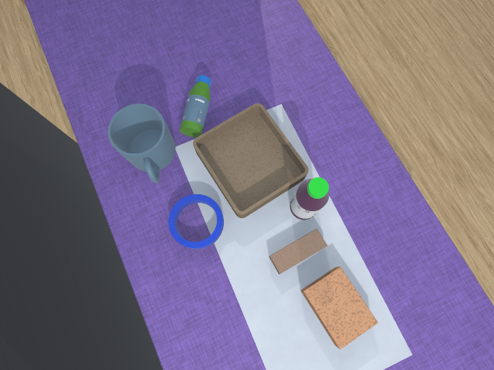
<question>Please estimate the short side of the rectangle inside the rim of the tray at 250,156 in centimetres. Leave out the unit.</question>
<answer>14.3</answer>
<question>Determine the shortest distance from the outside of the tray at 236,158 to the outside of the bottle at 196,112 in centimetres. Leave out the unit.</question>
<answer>0.8</answer>
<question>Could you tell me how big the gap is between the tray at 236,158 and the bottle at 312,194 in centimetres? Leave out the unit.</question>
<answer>1.6</answer>
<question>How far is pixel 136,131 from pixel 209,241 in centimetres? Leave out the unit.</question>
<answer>26.2</answer>
